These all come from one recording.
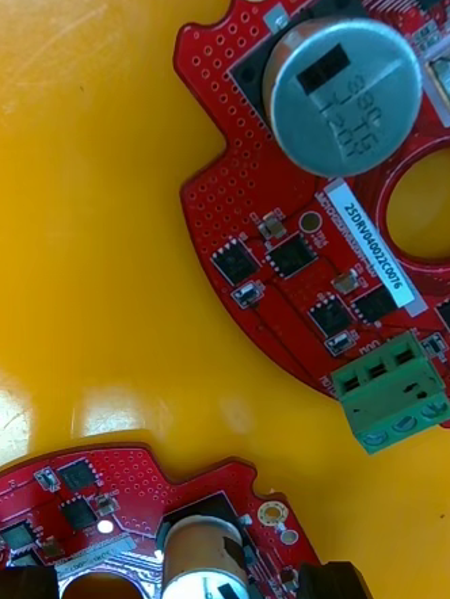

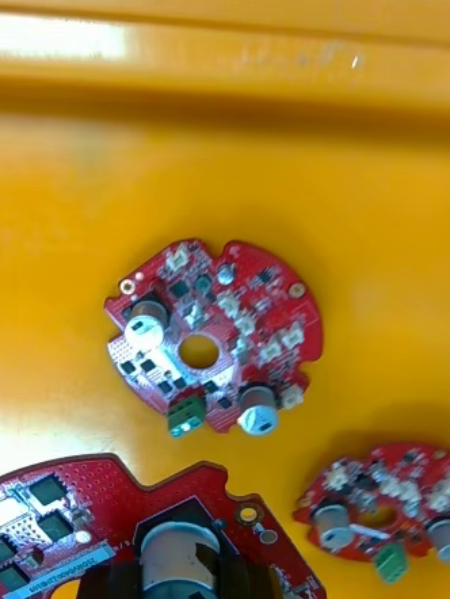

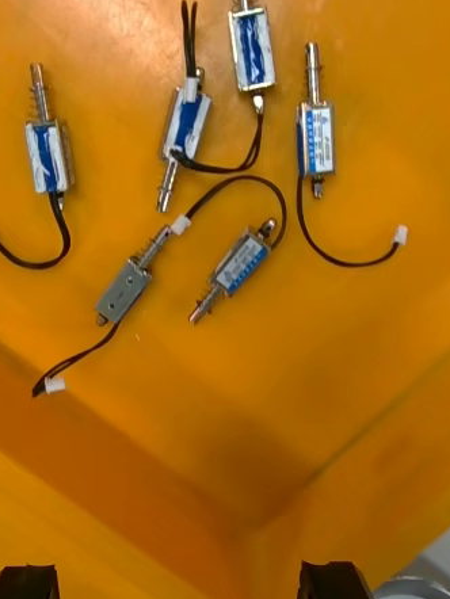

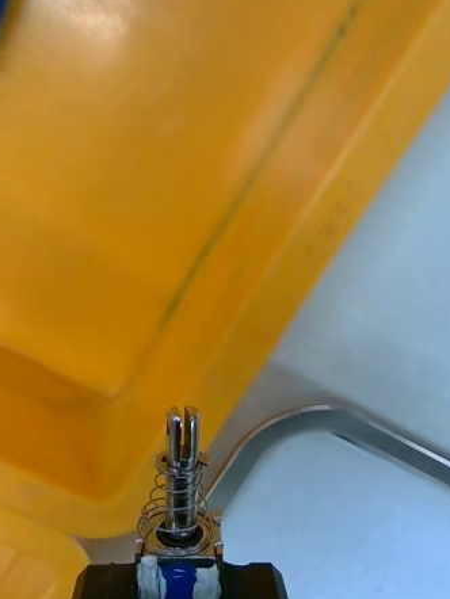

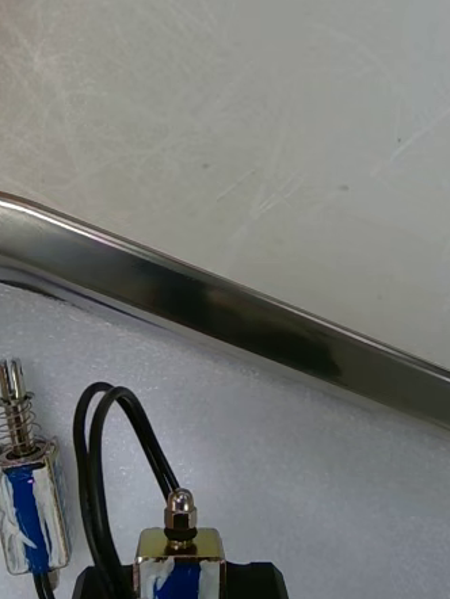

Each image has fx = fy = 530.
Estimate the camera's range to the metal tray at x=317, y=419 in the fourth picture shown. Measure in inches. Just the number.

8.5

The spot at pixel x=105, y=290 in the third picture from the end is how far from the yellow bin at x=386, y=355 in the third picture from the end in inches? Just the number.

5.7

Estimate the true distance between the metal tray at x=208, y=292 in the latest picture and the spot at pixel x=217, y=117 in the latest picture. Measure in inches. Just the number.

2.0

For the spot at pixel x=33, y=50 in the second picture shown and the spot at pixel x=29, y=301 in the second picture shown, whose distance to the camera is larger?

spot at pixel x=29, y=301 in the second picture shown

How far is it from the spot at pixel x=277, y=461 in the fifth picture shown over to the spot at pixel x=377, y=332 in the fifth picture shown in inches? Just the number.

1.7

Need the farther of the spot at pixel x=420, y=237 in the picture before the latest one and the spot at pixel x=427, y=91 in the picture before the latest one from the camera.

spot at pixel x=420, y=237 in the picture before the latest one

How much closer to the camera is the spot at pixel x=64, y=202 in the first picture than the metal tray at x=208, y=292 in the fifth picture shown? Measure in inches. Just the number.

1.1

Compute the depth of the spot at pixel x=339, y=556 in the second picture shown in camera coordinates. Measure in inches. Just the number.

11.4

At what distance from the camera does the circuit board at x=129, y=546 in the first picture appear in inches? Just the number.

4.2

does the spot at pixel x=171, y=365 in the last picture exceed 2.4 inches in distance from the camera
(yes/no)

yes

